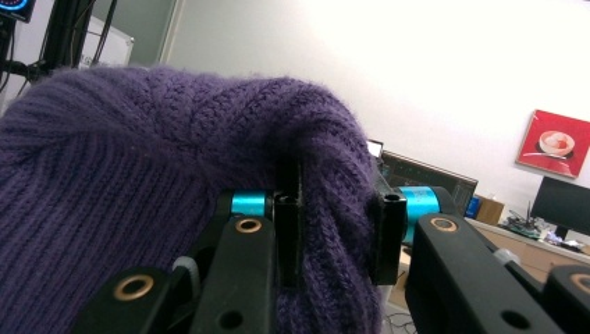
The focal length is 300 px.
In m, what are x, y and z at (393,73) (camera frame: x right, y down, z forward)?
(0.976, -0.929, 3.005)

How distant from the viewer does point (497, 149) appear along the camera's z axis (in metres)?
2.85

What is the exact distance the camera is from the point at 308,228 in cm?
8.6

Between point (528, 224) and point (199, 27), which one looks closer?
point (528, 224)

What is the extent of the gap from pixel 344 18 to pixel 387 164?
194.7 cm

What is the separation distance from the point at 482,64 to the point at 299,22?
183.6 centimetres

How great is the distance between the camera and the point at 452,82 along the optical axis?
2906 mm

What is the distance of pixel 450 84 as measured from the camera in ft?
9.55

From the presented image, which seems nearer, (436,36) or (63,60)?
(63,60)

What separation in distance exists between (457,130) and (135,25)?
10.895 ft

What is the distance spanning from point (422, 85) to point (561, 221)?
168.1 cm

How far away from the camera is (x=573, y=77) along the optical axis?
8.941 ft

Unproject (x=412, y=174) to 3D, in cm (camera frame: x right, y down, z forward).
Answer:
(69.7, 4.9, 179.2)

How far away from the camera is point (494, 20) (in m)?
2.81

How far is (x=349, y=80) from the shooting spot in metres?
3.09

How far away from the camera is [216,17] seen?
336.3 cm

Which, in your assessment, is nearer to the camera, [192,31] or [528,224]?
[528,224]
